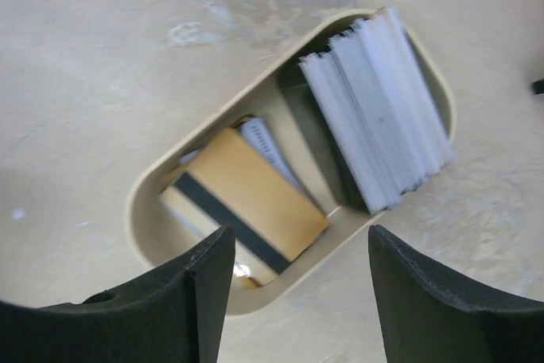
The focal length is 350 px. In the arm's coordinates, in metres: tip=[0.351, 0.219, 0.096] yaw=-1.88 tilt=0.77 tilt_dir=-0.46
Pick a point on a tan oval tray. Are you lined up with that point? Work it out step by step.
Tan oval tray: pixel (133, 216)
Going straight down, the gripper lands at: (286, 207)
Offset right in the image ≈ -0.085 m
Offset up in the image ≈ -0.001 m
Image right, in the arm's axes = (cos(yaw), sin(yaw)) = (cos(-1.88), sin(-1.88)) = (-0.304, -0.953)
Image up, in the arm's axes = (-sin(yaw), cos(yaw)) = (0.953, -0.304)
Move = offset right · image right + offset up · image up = -0.085 · (-0.304, -0.953) + (-0.001) · (0.953, -0.304) = (0.025, 0.081) m
New position = tip + move = (0.351, 0.219) + (0.025, 0.081) = (0.376, 0.300) m
Distance to move = √(0.025² + 0.081²) = 0.085 m
Lined up (within 0.02 m)? 0.085 ≥ 0.02, so no
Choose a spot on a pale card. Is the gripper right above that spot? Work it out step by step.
Pale card: pixel (267, 147)
Going straight down, the gripper lands at: (286, 207)
Offset right in the image ≈ -0.011 m
Offset up in the image ≈ 0.037 m
Image right, in the arm's axes = (cos(yaw), sin(yaw)) = (cos(-1.88), sin(-1.88)) = (-0.304, -0.953)
Image up, in the arm's axes = (-sin(yaw), cos(yaw)) = (0.953, -0.304)
Move = offset right · image right + offset up · image up = -0.011 · (-0.304, -0.953) + 0.037 · (0.953, -0.304) = (0.039, -0.001) m
New position = tip + move = (0.351, 0.219) + (0.039, -0.001) = (0.390, 0.218) m
Distance to move = √(0.039² + (-0.001)²) = 0.039 m
Lined up (within 0.02 m)? 0.039 ≥ 0.02, so no
